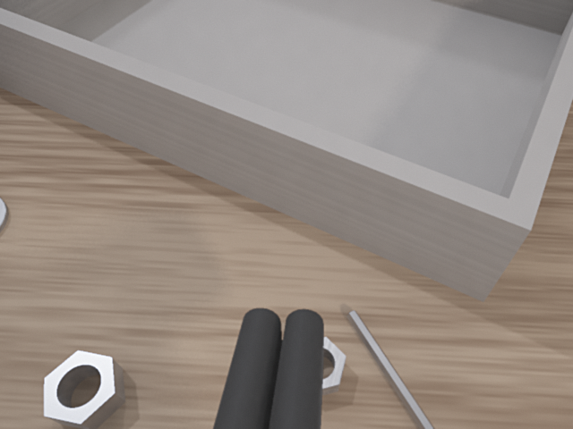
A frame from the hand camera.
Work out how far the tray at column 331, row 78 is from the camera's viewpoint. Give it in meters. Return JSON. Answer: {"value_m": 0.194}
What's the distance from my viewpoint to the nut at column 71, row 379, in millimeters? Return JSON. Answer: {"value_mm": 122}
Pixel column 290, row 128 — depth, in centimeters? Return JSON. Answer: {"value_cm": 12.6}
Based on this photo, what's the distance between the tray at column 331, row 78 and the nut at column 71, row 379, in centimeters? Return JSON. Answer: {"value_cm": 14.4}
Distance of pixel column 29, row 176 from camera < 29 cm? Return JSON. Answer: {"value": true}
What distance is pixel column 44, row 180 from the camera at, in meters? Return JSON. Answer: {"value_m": 0.171}
